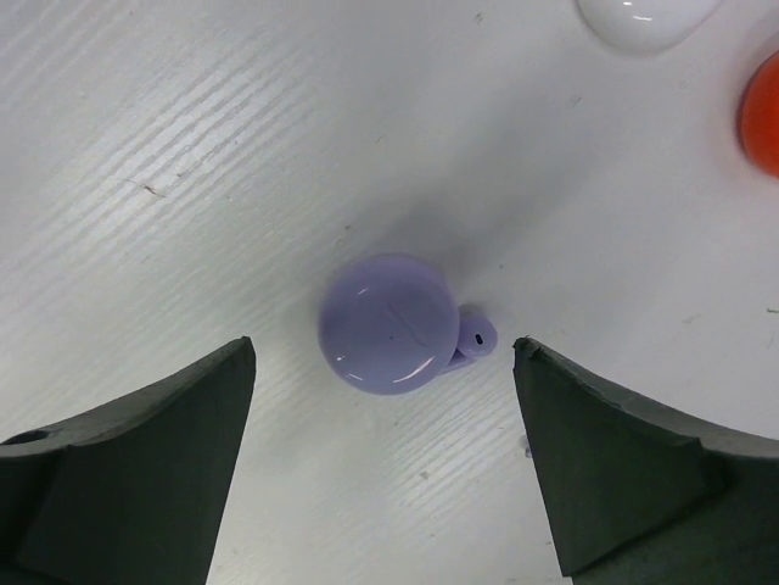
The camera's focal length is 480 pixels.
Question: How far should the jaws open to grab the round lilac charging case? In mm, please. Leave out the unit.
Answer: 48

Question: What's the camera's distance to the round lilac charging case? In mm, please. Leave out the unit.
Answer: 156

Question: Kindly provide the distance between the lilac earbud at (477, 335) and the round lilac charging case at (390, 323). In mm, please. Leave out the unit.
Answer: 35

